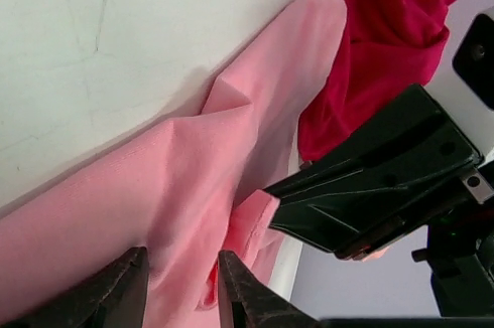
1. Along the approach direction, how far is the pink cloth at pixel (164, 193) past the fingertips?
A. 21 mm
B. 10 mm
A
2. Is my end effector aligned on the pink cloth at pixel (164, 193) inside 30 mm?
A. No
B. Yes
B
